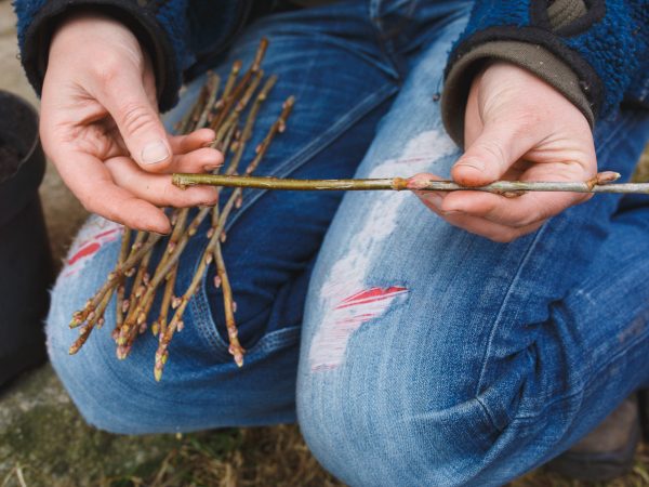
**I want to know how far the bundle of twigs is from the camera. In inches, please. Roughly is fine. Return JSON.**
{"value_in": 30}

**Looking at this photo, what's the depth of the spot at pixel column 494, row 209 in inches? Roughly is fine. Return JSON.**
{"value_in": 24}

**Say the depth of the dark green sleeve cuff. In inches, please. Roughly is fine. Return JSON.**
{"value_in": 26}

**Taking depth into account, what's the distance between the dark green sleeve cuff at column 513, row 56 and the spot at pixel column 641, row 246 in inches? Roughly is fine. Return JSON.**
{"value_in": 8}

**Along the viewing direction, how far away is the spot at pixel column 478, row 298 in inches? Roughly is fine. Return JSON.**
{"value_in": 27}

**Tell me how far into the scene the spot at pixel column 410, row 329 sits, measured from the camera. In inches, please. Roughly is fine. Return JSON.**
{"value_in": 27}

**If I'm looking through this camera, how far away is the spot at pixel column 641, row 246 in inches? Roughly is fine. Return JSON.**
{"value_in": 30}

